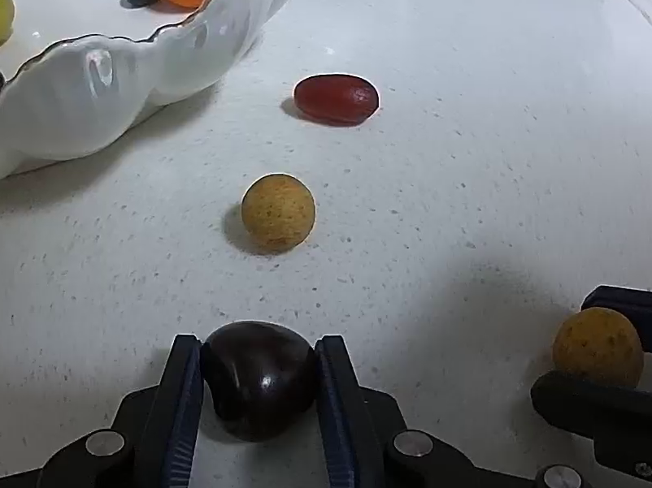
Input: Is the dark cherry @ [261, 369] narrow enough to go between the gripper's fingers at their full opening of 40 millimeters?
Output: Yep
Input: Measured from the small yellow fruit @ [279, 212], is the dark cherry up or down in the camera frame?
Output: Down
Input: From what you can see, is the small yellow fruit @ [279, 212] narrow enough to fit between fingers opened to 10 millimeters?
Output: Nope
